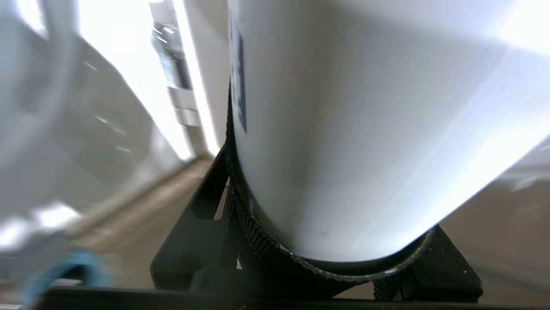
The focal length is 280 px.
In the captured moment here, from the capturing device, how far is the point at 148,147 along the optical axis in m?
0.301

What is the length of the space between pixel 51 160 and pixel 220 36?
19.4cm

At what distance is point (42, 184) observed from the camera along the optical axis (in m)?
0.255

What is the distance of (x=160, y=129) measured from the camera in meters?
0.305

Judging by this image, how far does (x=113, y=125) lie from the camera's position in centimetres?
27.8

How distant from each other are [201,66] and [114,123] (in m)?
0.106

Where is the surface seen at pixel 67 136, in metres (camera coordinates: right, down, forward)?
(-0.198, -0.017, 0.259)

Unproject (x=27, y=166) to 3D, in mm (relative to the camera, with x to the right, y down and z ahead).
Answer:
(-226, 11, 248)

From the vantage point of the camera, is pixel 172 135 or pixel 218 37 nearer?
pixel 218 37

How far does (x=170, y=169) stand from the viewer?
1.064 ft

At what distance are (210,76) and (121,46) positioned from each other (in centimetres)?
9.0

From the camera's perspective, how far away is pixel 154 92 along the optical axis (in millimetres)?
291

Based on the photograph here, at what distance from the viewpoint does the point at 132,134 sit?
0.289 m

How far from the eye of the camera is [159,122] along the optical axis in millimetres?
303

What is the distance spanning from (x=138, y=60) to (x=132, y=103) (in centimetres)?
4.4
